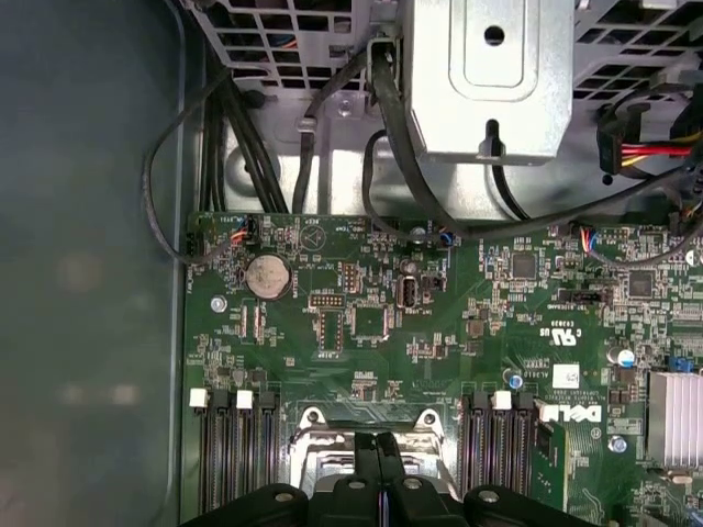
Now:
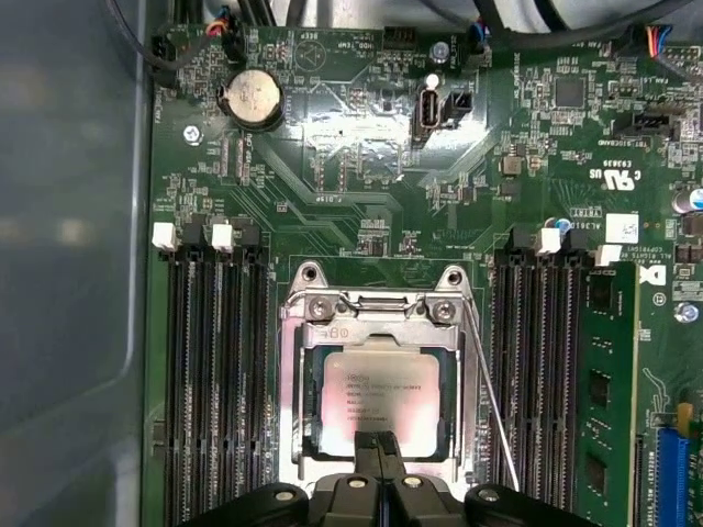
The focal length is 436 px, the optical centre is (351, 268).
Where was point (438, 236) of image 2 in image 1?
[417, 385]
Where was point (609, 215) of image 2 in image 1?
[555, 366]
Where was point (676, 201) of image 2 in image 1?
[609, 354]
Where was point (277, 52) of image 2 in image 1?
[286, 235]
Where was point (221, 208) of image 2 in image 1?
[241, 362]
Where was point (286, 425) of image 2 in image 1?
out of view
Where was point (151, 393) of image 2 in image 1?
[185, 512]
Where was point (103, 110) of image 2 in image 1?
[152, 309]
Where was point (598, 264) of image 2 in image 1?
[541, 417]
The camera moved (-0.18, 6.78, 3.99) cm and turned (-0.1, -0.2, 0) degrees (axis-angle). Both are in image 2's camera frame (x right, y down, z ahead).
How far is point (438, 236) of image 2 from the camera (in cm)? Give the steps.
Match in image 1: (417, 385)
Lens distortion: small
Without the rotation = (417, 385) rotated by (0.1, 0.2, 0) degrees = (419, 384)
Parallax in y = 384 − 236 = 148 px
Pixels from centre = 384 − 268 = 116 px
Depth = (focal length × move down − pixels from centre × move ahead) / parallax = (436 × 6.78 − 116 × 3.99) / 148 = (2956.08 − 462.84) / 148 = 2493.24 / 148 = 16.8 cm
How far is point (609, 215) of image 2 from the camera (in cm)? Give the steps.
Match in image 1: (555, 366)
Lens distortion: small
Without the rotation = (555, 366) rotated by (0.1, 0.2, 0) degrees = (557, 365)
Parallax in y = 365 − 215 = 150 px
Pixels from centre = 365 − 268 = 97 px
Depth = (focal length × move down − pixels from centre × move ahead) / parallax = (436 × 6.78 − 97 × 3.99) / 150 = (2956.08 − 387.03) / 150 = 2569.05 / 150 = 17.1 cm
